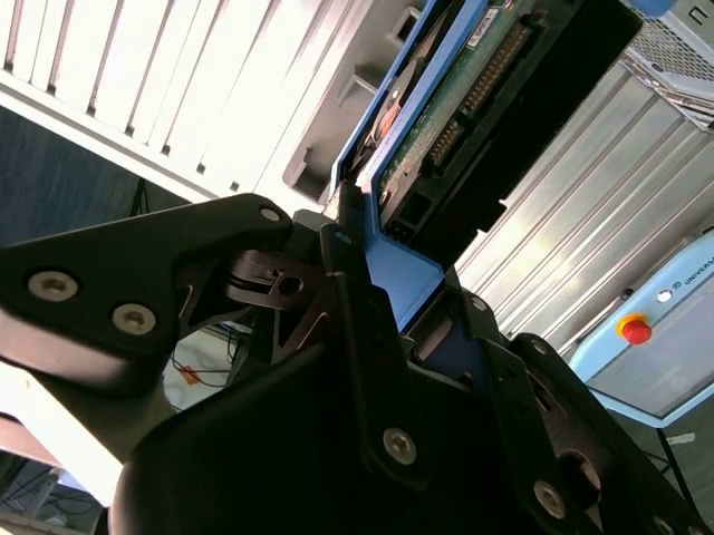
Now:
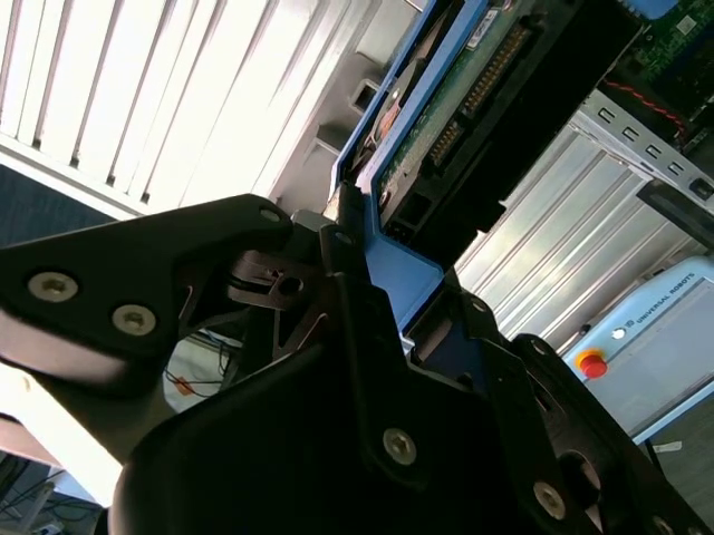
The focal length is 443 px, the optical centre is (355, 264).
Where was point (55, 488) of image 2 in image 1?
[59, 480]
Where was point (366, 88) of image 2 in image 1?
[410, 18]
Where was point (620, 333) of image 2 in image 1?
[666, 296]
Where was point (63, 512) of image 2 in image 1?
[66, 505]
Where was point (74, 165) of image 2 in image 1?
[91, 113]
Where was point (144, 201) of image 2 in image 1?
[165, 153]
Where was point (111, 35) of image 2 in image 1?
out of view
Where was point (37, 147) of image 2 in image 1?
[52, 93]
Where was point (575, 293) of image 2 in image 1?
[615, 256]
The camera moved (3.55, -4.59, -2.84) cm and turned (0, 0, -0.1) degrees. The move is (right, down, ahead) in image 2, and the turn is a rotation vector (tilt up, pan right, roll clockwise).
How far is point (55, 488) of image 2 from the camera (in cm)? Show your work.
In image 1: (59, 480)
Lens distortion: small
Without the rotation = (59, 480) rotated by (0, 0, 0.1) degrees = (59, 479)
Shift in y = 479 - 488 = -9 px, too small to triangulate
Estimated depth ~ 192.1 cm
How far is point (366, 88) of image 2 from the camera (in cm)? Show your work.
In image 1: (410, 18)
Lens distortion: small
Without the rotation = (410, 18) rotated by (0, 0, 0.1) degrees = (410, 18)
Shift in y = 18 - 88 = -70 px
Pixels from centre = 18 - 264 = -246 px
Depth = (focal length * move down - pixels from centre * move ahead) / shift = (443 * (-4.59) - (-246) * (-2.84)) / (-70) = (-2033.37 - 698.64) / (-70) = -2732.01 / (-70) = 39.0 cm
